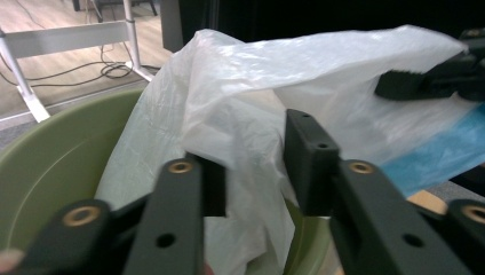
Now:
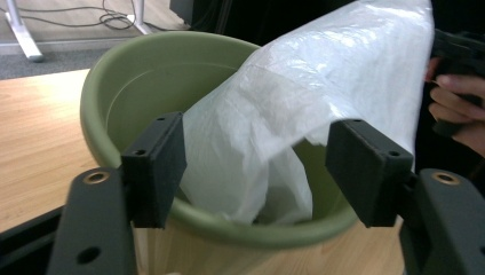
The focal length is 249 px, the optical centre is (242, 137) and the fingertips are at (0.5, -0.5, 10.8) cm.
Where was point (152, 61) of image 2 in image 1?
[87, 131]
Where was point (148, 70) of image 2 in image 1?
[80, 142]
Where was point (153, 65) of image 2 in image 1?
[87, 136]
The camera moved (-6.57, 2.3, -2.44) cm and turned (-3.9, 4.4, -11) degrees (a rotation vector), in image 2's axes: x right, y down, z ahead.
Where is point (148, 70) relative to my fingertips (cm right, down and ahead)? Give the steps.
Match in image 1: (80, 142)
Lens distortion: small
Without the rotation = (80, 142) rotated by (3.9, -4.4, 11) degrees = (54, 90)
Disparity in x = 54 − 148 = -94 px
Pixels from centre = 54 − 242 = -188 px
Depth = (focal length × move right − pixels from centre × move ahead) / disparity = (249 × (-6.57) − (-188) × (-2.44)) / (-94) = (-1635.93 − 458.72) / (-94) = -2094.65 / (-94) = 22.3 cm
Right of the camera = (x − centre x) × depth / focal length = (148 − 242) × 22.3 / 249 = -8.4 cm
Down from the camera = (y − centre y) × depth / focal length = (70 − 137) × 22.3 / 249 = -6.0 cm
From the fingertips = (right, down, depth) − fingertips = (-8.4, -6.0, 22.3) − (0.5, -0.5, 10.8) = (-8.9, -5.5, 11.5) cm
Between the fingers? no
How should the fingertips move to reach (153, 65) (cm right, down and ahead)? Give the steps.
Match in image 1: (87, 136)
Lens distortion: small
Without the rotation = (87, 136) rotated by (3.9, -4.4, 11) degrees = (63, 85)
Disparity in x = 63 − 153 = -90 px
Pixels from centre = 63 − 242 = -179 px
Depth = (focal length × move right − pixels from centre × move ahead) / disparity = (249 × (-6.57) − (-179) × (-2.44)) / (-90) = (-1635.93 − 436.76) / (-90) = -2072.69 / (-90) = 23.0 cm
Right of the camera = (x − centre x) × depth / focal length = (153 − 242) × 23.0 / 249 = -8.2 cm
Down from the camera = (y − centre y) × depth / focal length = (65 − 137) × 23.0 / 249 = -6.7 cm
From the fingertips = (right, down, depth) − fingertips = (-8.2, -6.7, 23.0) − (0.5, -0.5, 10.8) = (-8.7, -6.2, 12.2) cm
Between the fingers? no
